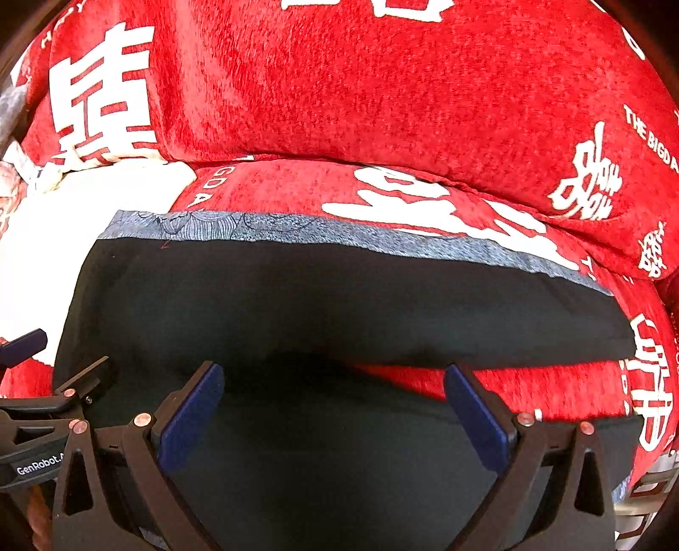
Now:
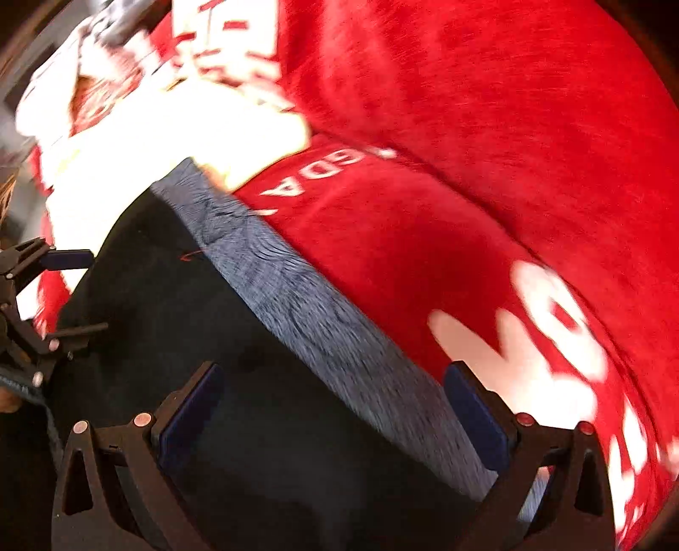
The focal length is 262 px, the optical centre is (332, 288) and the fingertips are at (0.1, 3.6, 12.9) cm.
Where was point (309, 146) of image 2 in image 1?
[197, 176]
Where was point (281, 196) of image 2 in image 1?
[202, 202]
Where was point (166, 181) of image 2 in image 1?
[111, 228]
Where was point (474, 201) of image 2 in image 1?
[314, 158]
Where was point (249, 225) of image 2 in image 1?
[196, 215]
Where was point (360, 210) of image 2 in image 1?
[253, 186]
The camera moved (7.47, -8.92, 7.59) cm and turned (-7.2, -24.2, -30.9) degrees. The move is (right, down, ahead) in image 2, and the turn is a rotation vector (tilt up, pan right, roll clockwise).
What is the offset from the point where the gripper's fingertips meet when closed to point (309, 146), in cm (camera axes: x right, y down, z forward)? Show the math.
Match in image 1: (197, 176)
Lens distortion: too large to triangulate
Depth by eye ≈ 21.2 cm
Right of the camera ≈ -2.1 cm
Down from the camera ≈ -13.0 cm
Offset = (right, down, depth) - fingertips = (-2.1, -13.0, 21.2) - (0.1, 3.6, 12.9) = (-2.2, -16.6, 8.3) cm
If I closed now, would that point be between the fingertips? no
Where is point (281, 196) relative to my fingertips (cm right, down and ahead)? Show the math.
Match in image 1: (202, 202)
Lens distortion: too large to triangulate
Depth by eye ≈ 17.1 cm
Right of the camera ≈ -3.5 cm
Down from the camera ≈ -6.3 cm
Offset = (right, down, depth) - fingertips = (-3.5, -6.3, 17.1) - (0.1, 3.6, 12.9) = (-3.6, -9.9, 4.2) cm
If I closed now, would that point be between the fingertips? no
